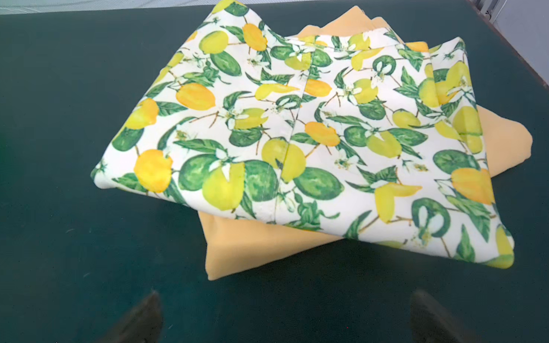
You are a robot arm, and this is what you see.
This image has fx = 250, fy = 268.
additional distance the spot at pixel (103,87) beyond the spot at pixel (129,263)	10 centimeters
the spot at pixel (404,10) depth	33 centimeters
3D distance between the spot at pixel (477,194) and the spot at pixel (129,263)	21 centimeters
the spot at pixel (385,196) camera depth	13 centimeters
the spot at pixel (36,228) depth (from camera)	18 centimeters
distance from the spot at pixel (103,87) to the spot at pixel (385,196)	29 centimeters
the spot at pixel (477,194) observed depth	13 centimeters
